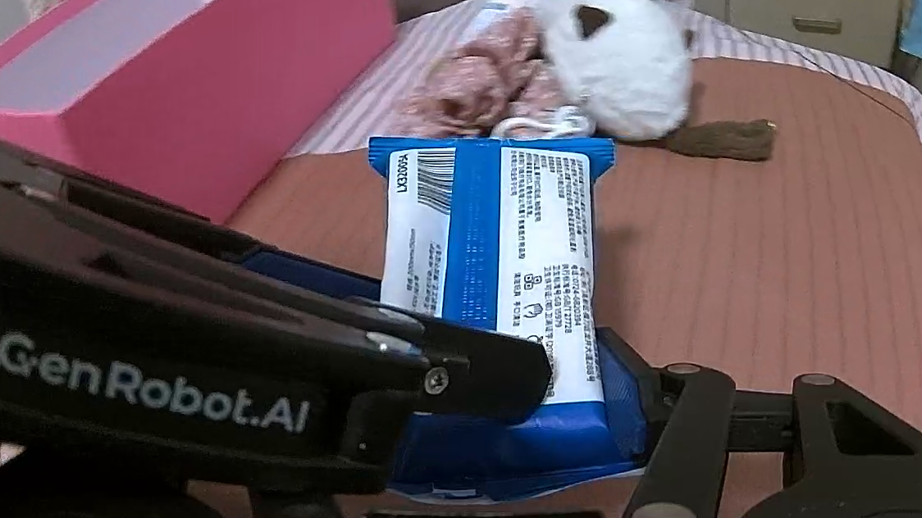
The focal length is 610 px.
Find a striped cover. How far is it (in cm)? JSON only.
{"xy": [366, 109], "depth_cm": 38.2}
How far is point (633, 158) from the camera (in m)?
0.310
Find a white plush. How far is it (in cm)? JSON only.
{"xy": [630, 75], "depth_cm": 29.2}
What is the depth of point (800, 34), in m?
1.005
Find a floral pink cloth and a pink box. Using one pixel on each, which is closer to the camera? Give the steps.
Floral pink cloth: at (494, 79), depth ≈ 30.0 cm
Pink box: at (179, 75), depth ≈ 26.4 cm
Compare the depths: 26.4 < 30.0
Answer: pink box
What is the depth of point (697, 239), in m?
0.261
